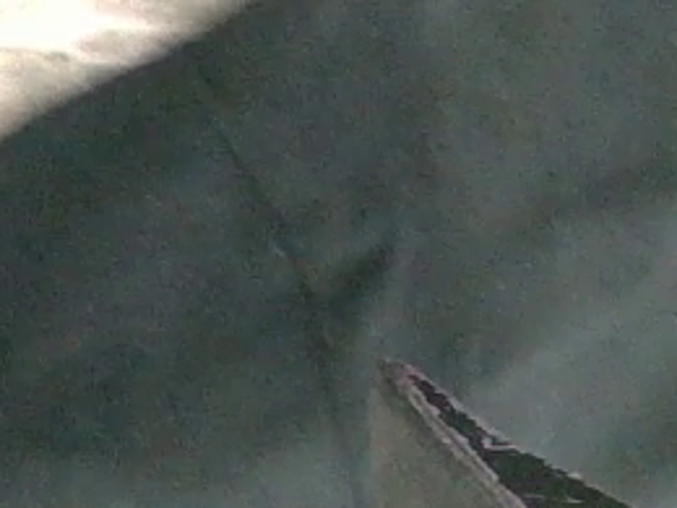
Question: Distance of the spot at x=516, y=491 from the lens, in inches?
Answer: approximately 3.8 in

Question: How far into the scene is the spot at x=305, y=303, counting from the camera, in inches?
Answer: approximately 6.4 in

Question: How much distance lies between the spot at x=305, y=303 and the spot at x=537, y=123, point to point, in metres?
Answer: approximately 0.044 m

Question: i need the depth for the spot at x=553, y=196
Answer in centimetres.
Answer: approximately 16.0 cm

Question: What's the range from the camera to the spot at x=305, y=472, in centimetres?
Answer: approximately 18.8 cm

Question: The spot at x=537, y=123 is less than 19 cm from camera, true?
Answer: yes

